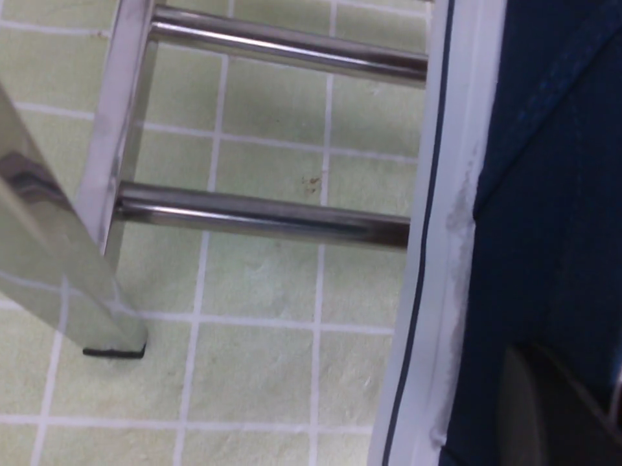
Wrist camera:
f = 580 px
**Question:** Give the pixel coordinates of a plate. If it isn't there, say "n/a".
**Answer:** n/a

**Question:** Relative to the camera, is the surface at x=293, y=377 farther off than the surface at x=69, y=283? Reply YES or NO.
**Answer:** YES

**Question:** At which pixel can you see any chrome bars, and how far away, in inches? If it isn't there, say "n/a".
**Answer:** x=262, y=217, 6.7 inches

